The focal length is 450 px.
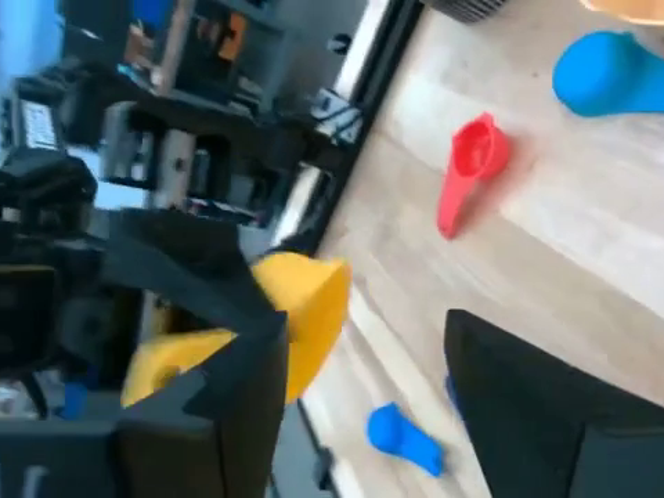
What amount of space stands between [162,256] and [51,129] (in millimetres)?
293

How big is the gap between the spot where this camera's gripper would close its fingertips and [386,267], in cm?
48.7

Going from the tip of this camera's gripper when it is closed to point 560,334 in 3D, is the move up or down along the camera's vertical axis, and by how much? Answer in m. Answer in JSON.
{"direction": "down", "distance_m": 0.051}

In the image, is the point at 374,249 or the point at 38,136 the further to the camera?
the point at 374,249

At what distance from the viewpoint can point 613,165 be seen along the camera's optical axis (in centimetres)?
35.9

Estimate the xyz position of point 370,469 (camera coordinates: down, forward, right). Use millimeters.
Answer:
(271, 546, 46)

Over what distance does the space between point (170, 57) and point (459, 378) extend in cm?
274.6

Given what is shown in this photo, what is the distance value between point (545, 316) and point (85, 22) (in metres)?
4.507

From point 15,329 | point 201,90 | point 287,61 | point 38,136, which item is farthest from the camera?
point 201,90

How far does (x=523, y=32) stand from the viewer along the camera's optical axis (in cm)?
46.5

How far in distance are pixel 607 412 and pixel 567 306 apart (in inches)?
13.70

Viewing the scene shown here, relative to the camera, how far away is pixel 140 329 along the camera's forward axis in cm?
18.7

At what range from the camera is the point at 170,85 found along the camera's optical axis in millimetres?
2550

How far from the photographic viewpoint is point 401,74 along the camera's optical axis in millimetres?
650

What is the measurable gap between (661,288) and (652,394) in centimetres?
7.3

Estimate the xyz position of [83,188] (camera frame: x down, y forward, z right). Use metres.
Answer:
(-0.039, 0.286, -0.162)

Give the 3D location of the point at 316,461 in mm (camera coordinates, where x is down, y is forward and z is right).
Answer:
(311, 650, -24)

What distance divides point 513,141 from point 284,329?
0.423 meters

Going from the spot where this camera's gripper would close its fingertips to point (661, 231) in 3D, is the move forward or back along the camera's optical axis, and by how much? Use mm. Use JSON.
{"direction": "forward", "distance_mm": 211}

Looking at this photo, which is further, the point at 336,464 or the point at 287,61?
the point at 287,61

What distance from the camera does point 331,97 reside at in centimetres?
77.8

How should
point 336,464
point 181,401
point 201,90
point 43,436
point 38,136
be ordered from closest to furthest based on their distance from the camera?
1. point 43,436
2. point 181,401
3. point 38,136
4. point 336,464
5. point 201,90

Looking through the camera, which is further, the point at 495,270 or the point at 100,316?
the point at 495,270

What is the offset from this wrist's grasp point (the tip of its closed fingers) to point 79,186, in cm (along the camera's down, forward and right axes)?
(-6.0, 17.5, -17.1)

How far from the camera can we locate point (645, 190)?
0.336 meters

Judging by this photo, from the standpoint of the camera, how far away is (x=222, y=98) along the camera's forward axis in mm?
3719

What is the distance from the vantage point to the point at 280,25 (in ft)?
10.335
